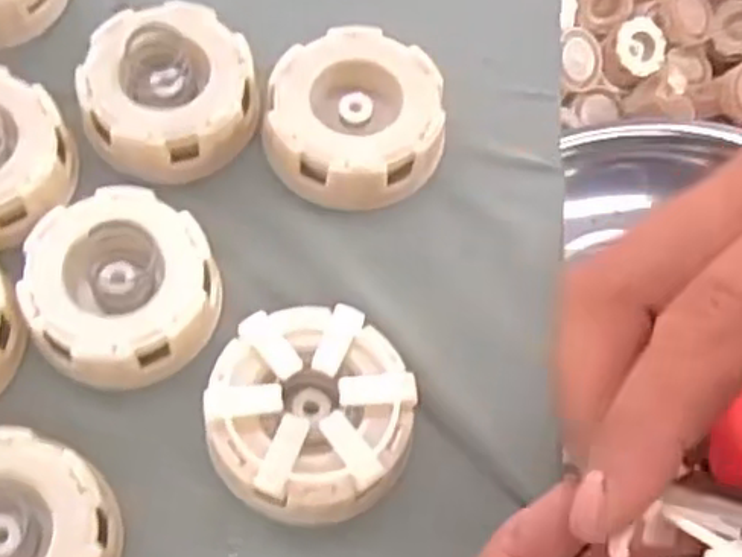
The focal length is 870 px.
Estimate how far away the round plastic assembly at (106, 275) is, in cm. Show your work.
Edges: (15, 287), (223, 287)
Real span ≈ 6.6 cm
Apparent span = 223 - 15 = 208 px
Distance = focal length · real span / apparent span = 870 · 6.6 / 208 = 27.6 cm
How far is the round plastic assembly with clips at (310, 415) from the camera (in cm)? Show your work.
Edges: (309, 305), (309, 526)
Real span ≈ 6.6 cm
Apparent span = 526 - 305 = 221 px
Distance = focal length · real span / apparent span = 870 · 6.6 / 221 = 26.0 cm
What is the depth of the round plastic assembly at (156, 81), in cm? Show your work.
Edges: (75, 92), (260, 92)
Real span ≈ 6.4 cm
Apparent span = 260 - 75 = 185 px
Distance = focal length · real span / apparent span = 870 · 6.4 / 185 = 30.1 cm
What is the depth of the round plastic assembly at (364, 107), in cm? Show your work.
Edges: (354, 25), (354, 211)
Real span ≈ 6.5 cm
Apparent span = 211 - 25 = 186 px
Distance = focal length · real span / apparent span = 870 · 6.5 / 186 = 30.4 cm
